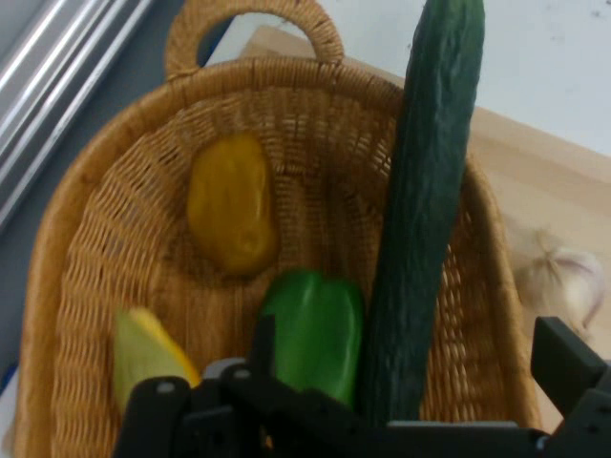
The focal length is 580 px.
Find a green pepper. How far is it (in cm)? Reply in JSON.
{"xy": [309, 335], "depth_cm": 31.1}
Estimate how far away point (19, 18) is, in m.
0.468
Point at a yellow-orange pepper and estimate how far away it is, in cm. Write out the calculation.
Pixel: (229, 205)
Edges: (221, 137), (238, 275)
Apparent span = sqrt((238 - 221)^2 + (275 - 137)^2) = 139 px
Actual span: about 8.8 cm
Depth = focal length * actual span / apparent span = 580 * 8.8 / 139 = 36.7 cm
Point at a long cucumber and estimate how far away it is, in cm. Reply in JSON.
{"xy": [430, 191], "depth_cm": 29.5}
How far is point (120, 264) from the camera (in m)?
0.384
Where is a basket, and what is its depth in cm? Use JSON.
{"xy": [286, 71], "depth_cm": 36.0}
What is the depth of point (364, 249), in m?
0.386
